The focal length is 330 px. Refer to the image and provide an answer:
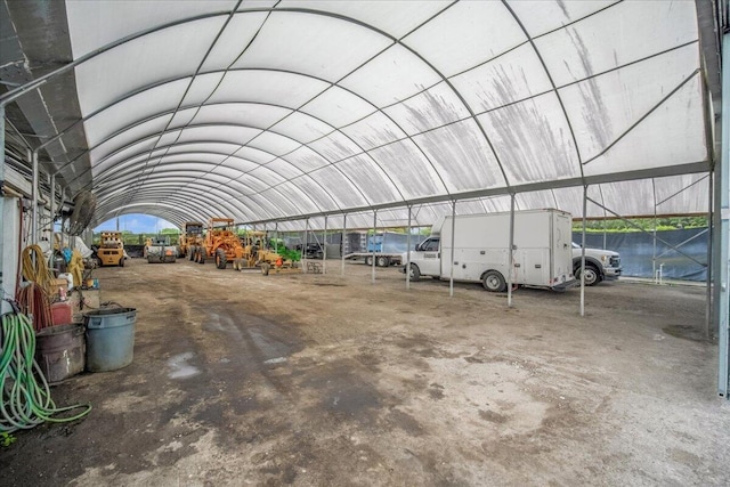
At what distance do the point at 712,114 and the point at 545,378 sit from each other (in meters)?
5.13

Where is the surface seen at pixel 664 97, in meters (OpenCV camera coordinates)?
(5.56, -2.71, 6.08)

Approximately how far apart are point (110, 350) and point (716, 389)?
24.3ft

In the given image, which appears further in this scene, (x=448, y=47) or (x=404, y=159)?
(x=404, y=159)

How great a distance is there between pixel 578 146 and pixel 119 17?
892 cm

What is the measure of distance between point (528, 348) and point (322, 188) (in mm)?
13004

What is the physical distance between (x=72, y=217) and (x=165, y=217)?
123 ft

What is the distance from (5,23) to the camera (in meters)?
2.98

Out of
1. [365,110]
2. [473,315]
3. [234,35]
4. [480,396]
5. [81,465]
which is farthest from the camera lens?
[365,110]

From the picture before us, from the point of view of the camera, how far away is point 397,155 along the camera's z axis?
11.5 m

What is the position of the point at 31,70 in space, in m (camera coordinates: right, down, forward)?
(-3.92, -2.04, 3.84)

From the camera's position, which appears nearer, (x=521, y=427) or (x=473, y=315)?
(x=521, y=427)

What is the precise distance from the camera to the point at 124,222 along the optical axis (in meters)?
49.5

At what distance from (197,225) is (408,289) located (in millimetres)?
21345

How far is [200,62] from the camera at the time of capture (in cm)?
668

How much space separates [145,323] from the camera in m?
6.64

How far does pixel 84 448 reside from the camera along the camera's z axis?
2.63 meters

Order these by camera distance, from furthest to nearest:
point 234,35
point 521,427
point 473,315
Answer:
point 473,315, point 234,35, point 521,427

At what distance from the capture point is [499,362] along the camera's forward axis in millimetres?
4723

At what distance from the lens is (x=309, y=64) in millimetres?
7871

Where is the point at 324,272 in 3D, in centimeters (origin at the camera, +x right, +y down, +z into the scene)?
(-220, 155, 1778)

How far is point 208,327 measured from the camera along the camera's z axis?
6.46m

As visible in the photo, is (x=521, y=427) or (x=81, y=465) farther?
(x=521, y=427)
